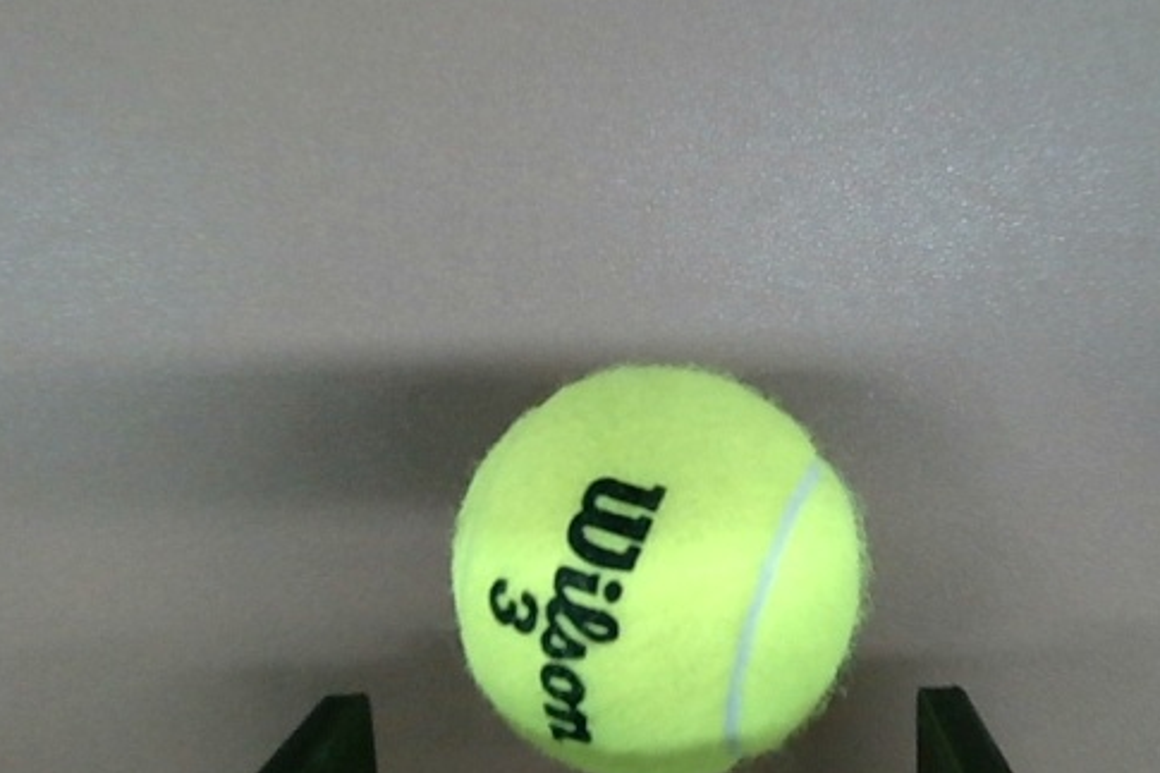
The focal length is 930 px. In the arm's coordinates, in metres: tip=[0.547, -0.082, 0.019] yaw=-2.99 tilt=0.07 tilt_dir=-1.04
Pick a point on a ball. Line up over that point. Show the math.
Ball: at (663, 565)
Spot straight below the gripper: (647, 716)
Offset right in the image ≈ 0.005 m
Offset up in the image ≈ 0.036 m
Image right, in the arm's axes = (cos(yaw), sin(yaw)) = (cos(-2.99), sin(-2.99)) = (-0.989, -0.151)
Image up, in the arm's axes = (-sin(yaw), cos(yaw)) = (0.151, -0.989)
Move = offset right · image right + offset up · image up = 0.005 · (-0.989, -0.151) + 0.036 · (0.151, -0.989) = (0.000, -0.036) m
Target = tip + move = (0.547, -0.082) + (0.000, -0.036) = (0.547, -0.118) m
Length of the move = √(0.000² + (-0.036)²) = 0.036 m
Lined up before moving (within 0.02 m)? 0.036 ≥ 0.02, so no
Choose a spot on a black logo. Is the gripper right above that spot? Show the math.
Black logo: at (603, 537)
Spot straight below the gripper: (647, 716)
Offset right in the image ≈ -0.003 m
Offset up in the image ≈ 0.039 m
Image right, in the arm's axes = (cos(yaw), sin(yaw)) = (cos(-2.99), sin(-2.99)) = (-0.989, -0.151)
Image up, in the arm's axes = (-sin(yaw), cos(yaw)) = (0.151, -0.989)
Move = offset right · image right + offset up · image up = -0.003 · (-0.989, -0.151) + 0.039 · (0.151, -0.989) = (0.009, -0.038) m
Target = tip + move = (0.547, -0.082) + (0.009, -0.038) = (0.556, -0.120) m
Length of the move = √(0.009² + (-0.038)²) = 0.039 m
Lined up (within 0.02 m)? 0.039 ≥ 0.02, so no
